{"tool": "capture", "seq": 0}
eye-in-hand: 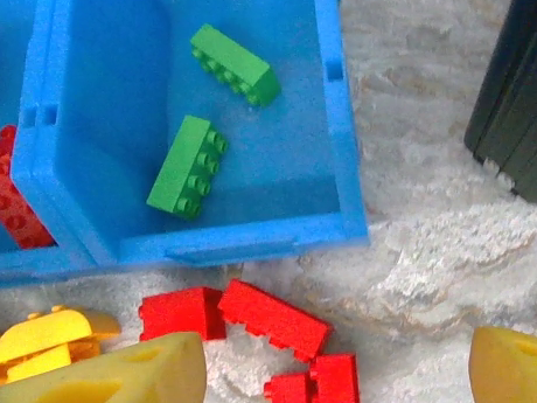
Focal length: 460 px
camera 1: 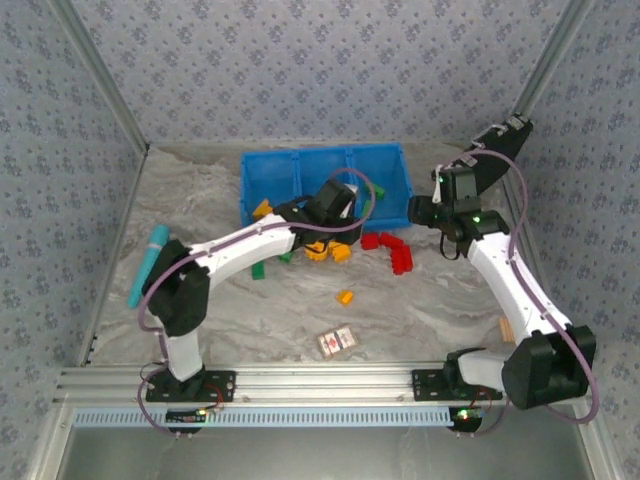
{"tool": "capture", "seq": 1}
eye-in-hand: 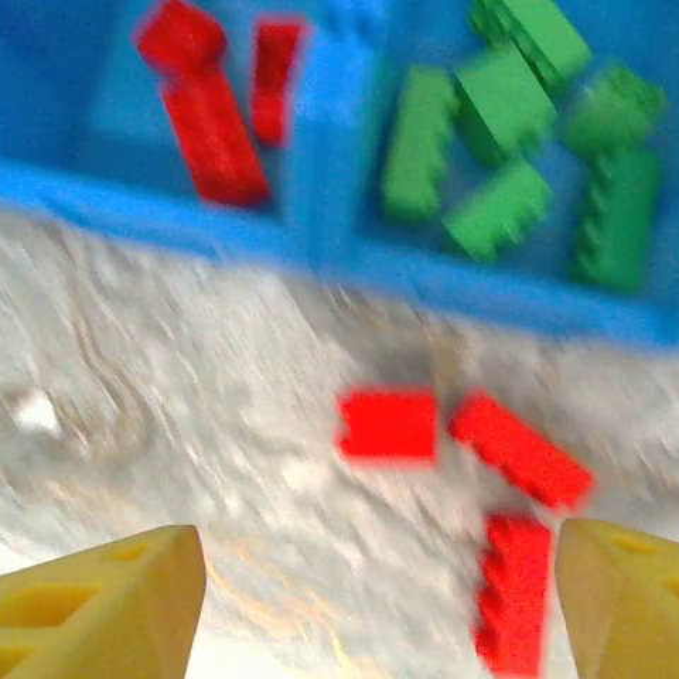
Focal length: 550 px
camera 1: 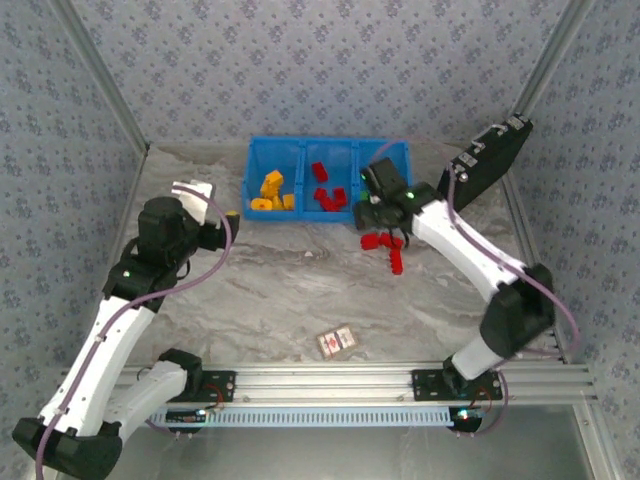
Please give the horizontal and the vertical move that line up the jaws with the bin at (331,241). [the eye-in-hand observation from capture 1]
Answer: 17 millimetres to the left and 17 millimetres up in the gripper's frame.
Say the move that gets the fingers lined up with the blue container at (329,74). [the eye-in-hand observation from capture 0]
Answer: 2 millimetres to the left and 26 millimetres up in the gripper's frame.
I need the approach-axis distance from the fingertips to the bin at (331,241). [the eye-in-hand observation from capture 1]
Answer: 133 millimetres from the fingertips.
